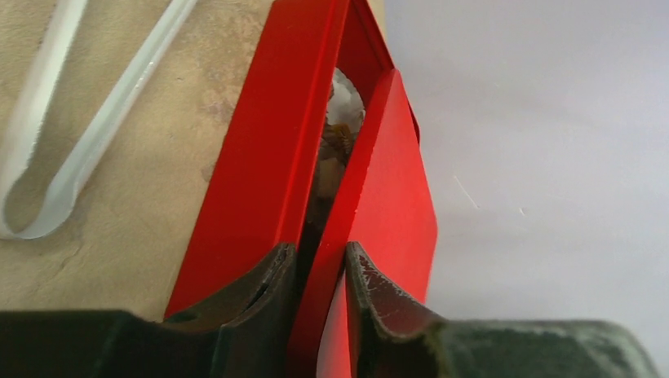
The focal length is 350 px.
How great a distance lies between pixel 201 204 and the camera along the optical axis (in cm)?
19.2

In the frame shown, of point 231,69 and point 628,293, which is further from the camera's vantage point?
point 628,293

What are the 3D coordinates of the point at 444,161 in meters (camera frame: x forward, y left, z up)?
(0.526, -0.165, 0.041)

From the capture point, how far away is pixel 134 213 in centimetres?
15.7

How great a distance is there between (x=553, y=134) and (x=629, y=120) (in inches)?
3.22

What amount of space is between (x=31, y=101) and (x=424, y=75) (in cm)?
49.7

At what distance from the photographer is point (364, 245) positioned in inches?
6.64

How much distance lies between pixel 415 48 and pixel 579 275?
393mm

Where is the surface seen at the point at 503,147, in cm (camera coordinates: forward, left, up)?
(48.9, -23.8, 5.8)

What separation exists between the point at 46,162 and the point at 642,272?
590 mm

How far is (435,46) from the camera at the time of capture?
1.688 ft

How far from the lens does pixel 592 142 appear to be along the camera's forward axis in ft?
1.454

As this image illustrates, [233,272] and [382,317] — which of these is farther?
[233,272]

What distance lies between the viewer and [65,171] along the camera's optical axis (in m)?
0.129

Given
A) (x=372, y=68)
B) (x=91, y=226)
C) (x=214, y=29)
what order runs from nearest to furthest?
(x=91, y=226), (x=214, y=29), (x=372, y=68)

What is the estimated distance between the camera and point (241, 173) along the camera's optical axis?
19.0 centimetres

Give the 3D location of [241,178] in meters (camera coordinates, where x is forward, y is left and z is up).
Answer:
(0.189, 0.050, 0.006)

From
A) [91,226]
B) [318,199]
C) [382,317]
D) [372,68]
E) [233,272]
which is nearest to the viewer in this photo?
[382,317]

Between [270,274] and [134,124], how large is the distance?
107 mm

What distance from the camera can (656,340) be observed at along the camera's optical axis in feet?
1.411

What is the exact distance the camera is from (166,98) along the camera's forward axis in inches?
6.91

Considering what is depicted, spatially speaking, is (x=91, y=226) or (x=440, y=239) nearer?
(x=91, y=226)
